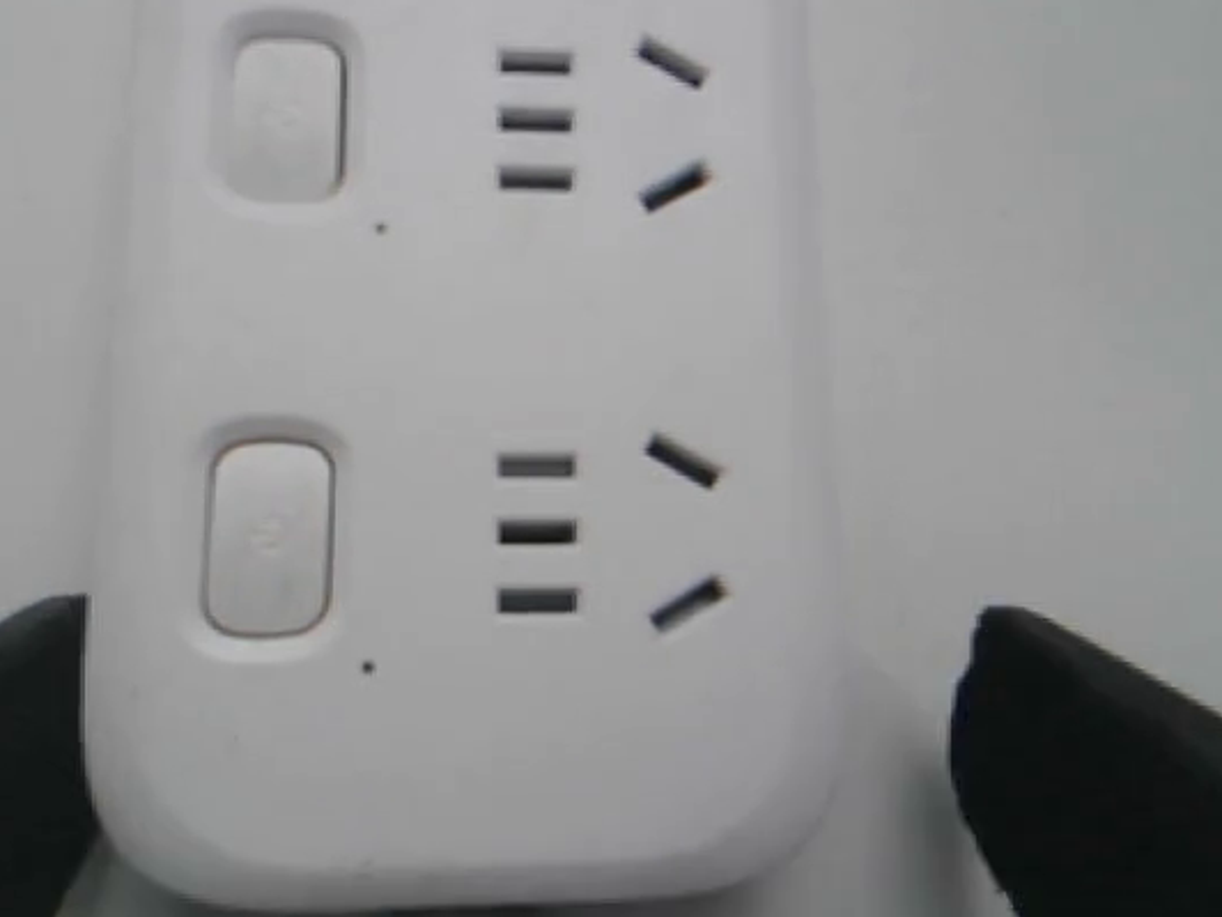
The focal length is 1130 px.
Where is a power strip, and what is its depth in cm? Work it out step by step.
Position in the image: (465, 623)
Opposite edges: (113, 421), (825, 421)
Span in pixels = 825 - 113 = 712 px
Real span ~ 6.2 cm
Distance from the camera = focal length * real span / span in pixels = 1130 * 6.2 / 712 = 9.8 cm
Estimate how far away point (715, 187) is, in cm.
10.5
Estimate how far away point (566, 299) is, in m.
0.101
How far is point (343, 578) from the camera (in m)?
0.093
